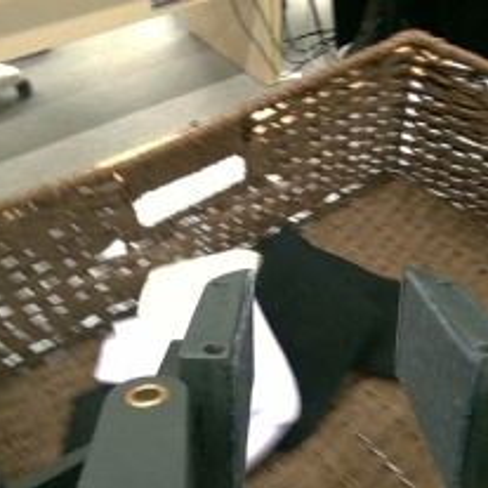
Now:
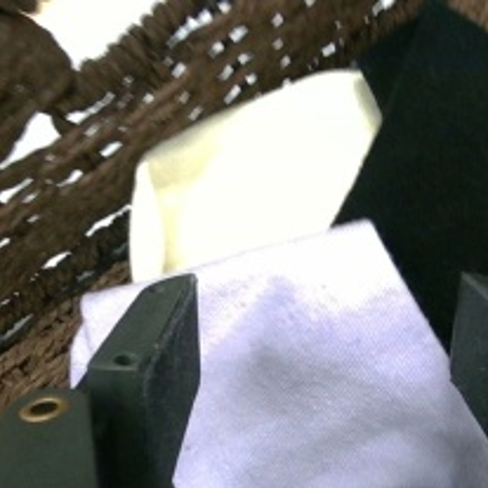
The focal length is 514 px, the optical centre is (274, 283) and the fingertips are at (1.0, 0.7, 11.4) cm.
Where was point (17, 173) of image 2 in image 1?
[102, 261]
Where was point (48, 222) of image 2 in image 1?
[101, 291]
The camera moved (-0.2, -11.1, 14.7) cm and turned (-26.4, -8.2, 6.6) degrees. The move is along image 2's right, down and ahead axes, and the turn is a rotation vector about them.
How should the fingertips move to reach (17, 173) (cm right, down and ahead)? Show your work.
Match in image 1: (102, 261)
Lens distortion: small
Corrected for the turn = (102, 261) rotated by (26.4, 8.2, -6.6) degrees = (149, 25)
Disparity in y = 25 - 173 = -148 px
Pixels from centre = 25 - 283 = -258 px
Depth = (focal length * move down - pixels from centre * move ahead) / disparity = (514 * (-11.1) - (-258) * 14.7) / (-148) = (-5705.4 - (-3792.6)) / (-148) = -1912.8 / (-148) = 12.9 cm
Right of the camera = (x - centre x) * depth / focal length = (17 - 274) * 12.9 / 514 = -6.5 cm
Down from the camera = (y - centre y) * depth / focal length = (173 - 283) * 12.9 / 514 = -2.8 cm
Offset = (right, down, depth) - fingertips = (-6.5, -2.8, 12.9) - (1.0, 0.7, 11.4) = (-7.5, -3.5, 1.5) cm
If I closed now, would that point be between the fingertips? no
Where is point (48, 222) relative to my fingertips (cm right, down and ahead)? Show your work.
Match in image 1: (101, 291)
Lens distortion: small
Corrected for the turn = (101, 291) rotated by (26.4, 8.2, -6.6) degrees = (156, 61)
Disparity in y = 61 - 222 = -161 px
Pixels from centre = 61 - 283 = -222 px
Depth = (focal length * move down - pixels from centre * move ahead) / disparity = (514 * (-11.1) - (-222) * 14.7) / (-161) = (-5705.4 - (-3263.4)) / (-161) = -2442 / (-161) = 15.2 cm
Right of the camera = (x - centre x) * depth / focal length = (48 - 274) * 15.2 / 514 = -6.7 cm
Down from the camera = (y - centre y) * depth / focal length = (222 - 283) * 15.2 / 514 = -1.8 cm
Offset = (right, down, depth) - fingertips = (-6.7, -1.8, 15.2) - (1.0, 0.7, 11.4) = (-7.7, -2.5, 3.8) cm
If I closed now, would that point be between the fingertips? no
